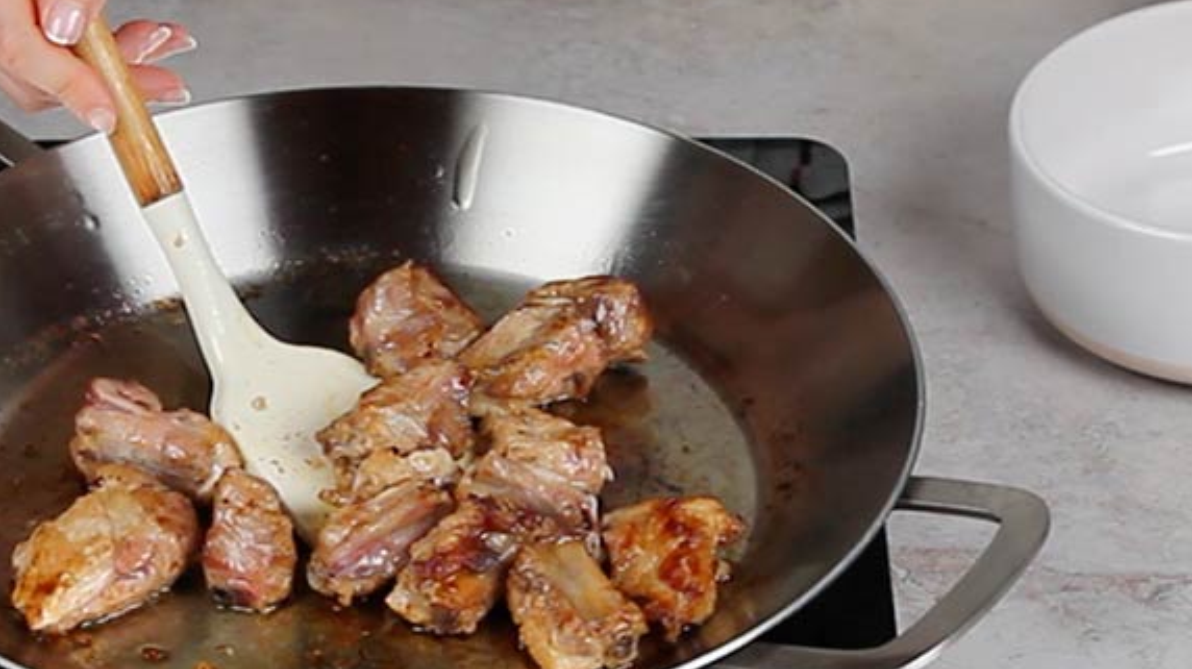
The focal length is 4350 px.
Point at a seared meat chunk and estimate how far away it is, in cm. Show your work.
Location: (559, 342)
Opposite edges: (472, 388), (642, 303)
Span in the image = sqrt((642 - 472)**2 + (388 - 303)**2) = 190 px
Physical span ~ 5.9 cm
Distance from the camera = focal length * physical span / span in the image = 4350 * 5.9 / 190 = 135.1 cm
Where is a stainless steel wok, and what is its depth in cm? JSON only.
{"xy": [307, 249], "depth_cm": 143.1}
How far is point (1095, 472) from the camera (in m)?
1.388
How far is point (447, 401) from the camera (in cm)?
131.1
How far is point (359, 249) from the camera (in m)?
1.431
